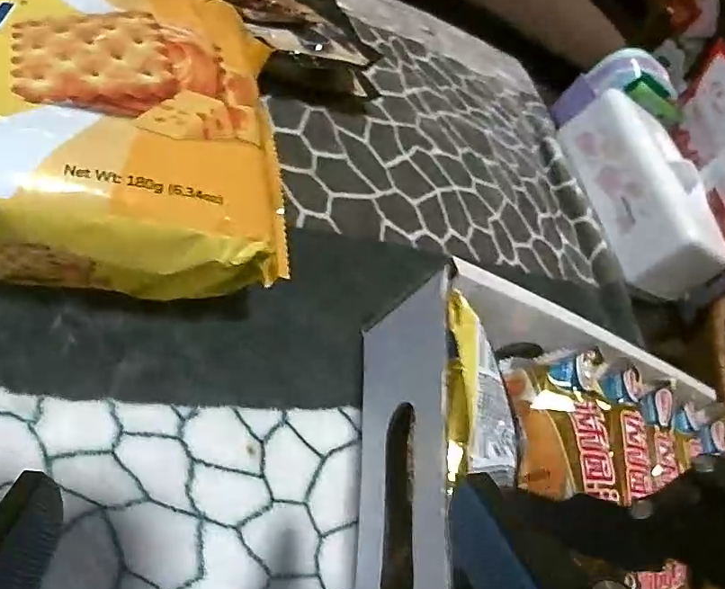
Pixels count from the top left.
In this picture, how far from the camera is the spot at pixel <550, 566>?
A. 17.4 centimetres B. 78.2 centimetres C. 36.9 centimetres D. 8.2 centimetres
D
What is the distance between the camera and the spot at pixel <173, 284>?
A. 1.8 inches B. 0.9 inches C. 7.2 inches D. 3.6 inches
C
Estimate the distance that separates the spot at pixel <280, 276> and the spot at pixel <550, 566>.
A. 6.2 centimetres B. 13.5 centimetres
B
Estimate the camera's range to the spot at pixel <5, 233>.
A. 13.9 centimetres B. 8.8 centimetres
A
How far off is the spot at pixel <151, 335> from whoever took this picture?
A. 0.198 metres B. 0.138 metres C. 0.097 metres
A
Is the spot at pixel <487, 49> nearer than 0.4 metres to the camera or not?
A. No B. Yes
A
